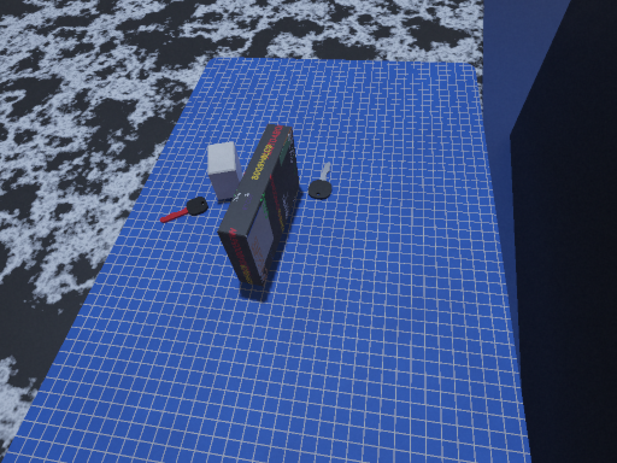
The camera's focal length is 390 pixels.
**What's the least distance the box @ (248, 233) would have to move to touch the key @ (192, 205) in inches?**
2.6

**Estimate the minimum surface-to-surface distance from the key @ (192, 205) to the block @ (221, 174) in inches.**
0.5

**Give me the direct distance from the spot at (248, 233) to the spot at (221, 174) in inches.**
4.8

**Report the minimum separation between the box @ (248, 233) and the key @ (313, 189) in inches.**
0.4

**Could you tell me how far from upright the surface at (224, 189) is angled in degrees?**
0

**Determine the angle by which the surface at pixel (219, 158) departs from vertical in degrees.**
90

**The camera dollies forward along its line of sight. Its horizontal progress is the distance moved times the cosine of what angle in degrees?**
55

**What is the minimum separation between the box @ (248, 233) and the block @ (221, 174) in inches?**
1.3

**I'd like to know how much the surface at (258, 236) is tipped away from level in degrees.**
90

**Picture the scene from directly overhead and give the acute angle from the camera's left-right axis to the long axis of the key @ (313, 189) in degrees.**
74

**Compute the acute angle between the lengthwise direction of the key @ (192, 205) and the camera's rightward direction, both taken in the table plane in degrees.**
26

